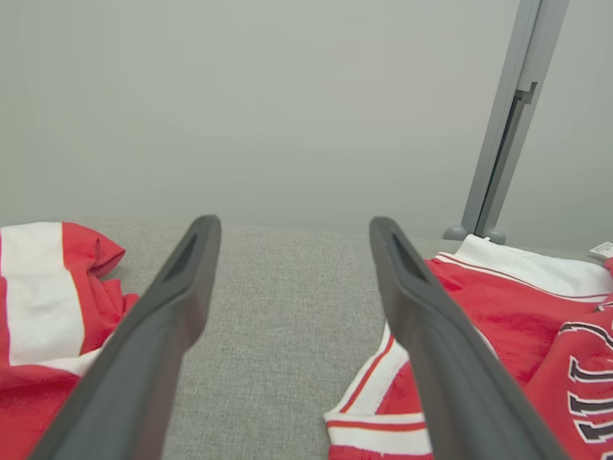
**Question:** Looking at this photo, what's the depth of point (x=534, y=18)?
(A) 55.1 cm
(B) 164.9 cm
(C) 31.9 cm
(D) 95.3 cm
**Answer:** A

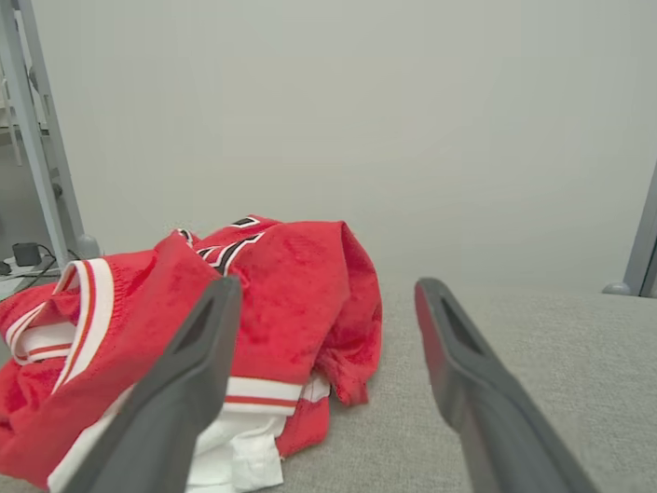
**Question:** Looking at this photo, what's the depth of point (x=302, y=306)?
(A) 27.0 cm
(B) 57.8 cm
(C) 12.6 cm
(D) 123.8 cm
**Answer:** A

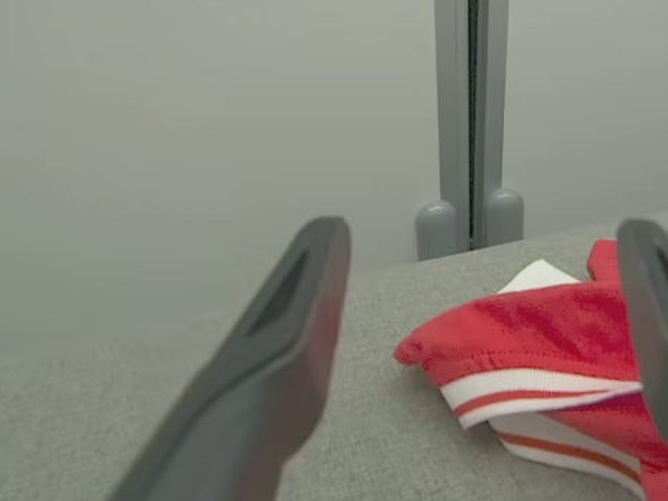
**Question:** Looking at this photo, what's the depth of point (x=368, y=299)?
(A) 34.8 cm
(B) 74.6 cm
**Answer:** A

